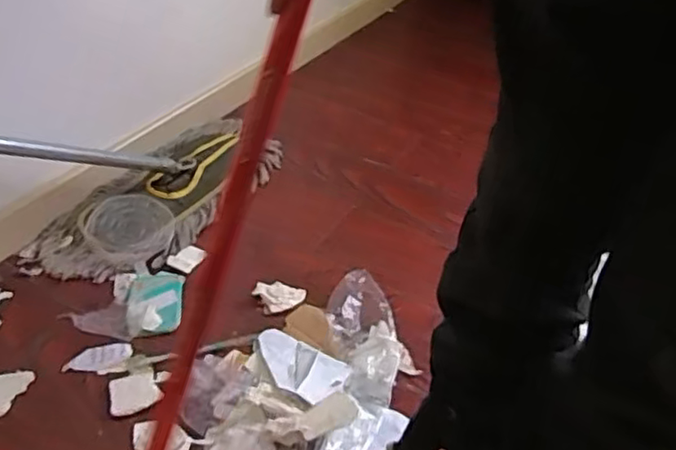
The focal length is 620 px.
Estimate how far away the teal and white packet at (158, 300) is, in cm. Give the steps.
Endpoints: (161, 271), (161, 336)
True span ~ 9.6 cm
Apparent span = 336 - 271 = 65 px
Depth = focal length * true span / apparent span = 620 * 9.6 / 65 = 91.6 cm
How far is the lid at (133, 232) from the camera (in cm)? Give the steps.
Endpoints: (82, 228), (174, 228)
True span ~ 15.1 cm
Apparent span = 174 - 82 = 92 px
Depth = focal length * true span / apparent span = 620 * 15.1 / 92 = 101.8 cm
